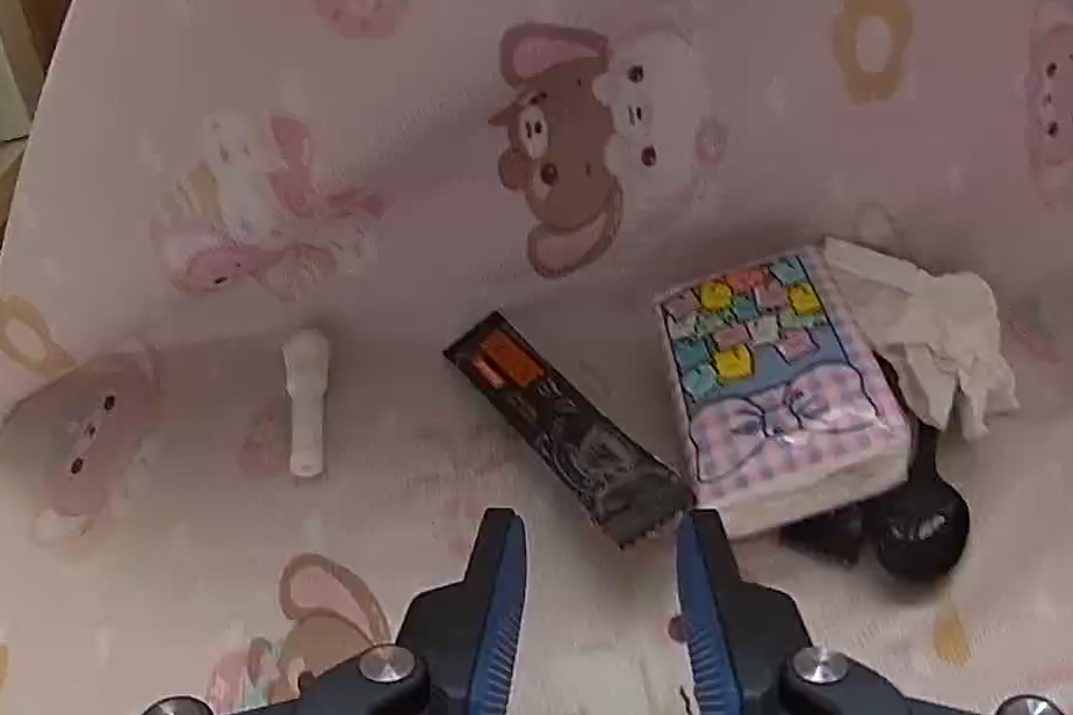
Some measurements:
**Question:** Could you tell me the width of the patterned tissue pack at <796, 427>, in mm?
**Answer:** about 50 mm

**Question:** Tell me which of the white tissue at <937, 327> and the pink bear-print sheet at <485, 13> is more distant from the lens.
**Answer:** the white tissue

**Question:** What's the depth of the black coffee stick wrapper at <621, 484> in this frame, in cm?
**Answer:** about 16.3 cm

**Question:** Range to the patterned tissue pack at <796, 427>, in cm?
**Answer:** about 16.0 cm

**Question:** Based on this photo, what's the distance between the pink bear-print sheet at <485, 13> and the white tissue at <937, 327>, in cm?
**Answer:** about 15.4 cm

